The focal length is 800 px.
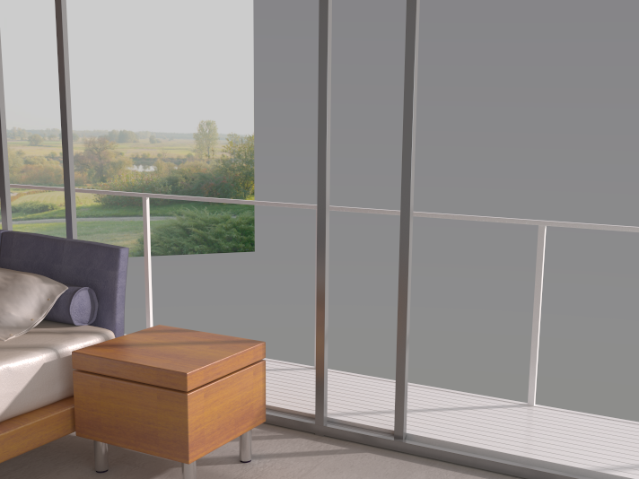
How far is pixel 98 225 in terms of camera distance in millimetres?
23640

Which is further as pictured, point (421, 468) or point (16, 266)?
point (16, 266)

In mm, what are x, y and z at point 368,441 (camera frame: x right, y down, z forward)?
(240, 993, 3855)

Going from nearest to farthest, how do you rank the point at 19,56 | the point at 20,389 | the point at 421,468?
1. the point at 20,389
2. the point at 421,468
3. the point at 19,56

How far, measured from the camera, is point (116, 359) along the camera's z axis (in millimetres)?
3364

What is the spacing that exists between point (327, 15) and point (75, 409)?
2.09 metres

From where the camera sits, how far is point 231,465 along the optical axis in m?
3.64

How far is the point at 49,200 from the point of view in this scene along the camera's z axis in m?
23.1

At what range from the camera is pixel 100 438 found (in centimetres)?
346

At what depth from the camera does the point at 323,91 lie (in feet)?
12.3

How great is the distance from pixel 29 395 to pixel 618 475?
2551 millimetres

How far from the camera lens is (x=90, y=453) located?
149 inches

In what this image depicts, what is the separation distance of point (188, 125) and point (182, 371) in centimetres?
2161

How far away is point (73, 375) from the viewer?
3494mm

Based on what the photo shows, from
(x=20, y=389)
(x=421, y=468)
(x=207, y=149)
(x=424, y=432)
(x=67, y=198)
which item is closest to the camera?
(x=20, y=389)

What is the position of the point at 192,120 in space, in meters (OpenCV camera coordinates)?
(-3.77, -3.53, 24.21)

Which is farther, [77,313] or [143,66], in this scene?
[143,66]

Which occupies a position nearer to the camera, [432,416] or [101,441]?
[101,441]

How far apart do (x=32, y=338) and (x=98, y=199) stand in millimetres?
20601

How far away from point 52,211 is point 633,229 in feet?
70.0

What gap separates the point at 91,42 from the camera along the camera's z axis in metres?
23.0

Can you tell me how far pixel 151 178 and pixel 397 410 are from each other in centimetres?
2105

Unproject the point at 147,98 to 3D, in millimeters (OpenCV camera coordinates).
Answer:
(-4967, -4083, 23673)
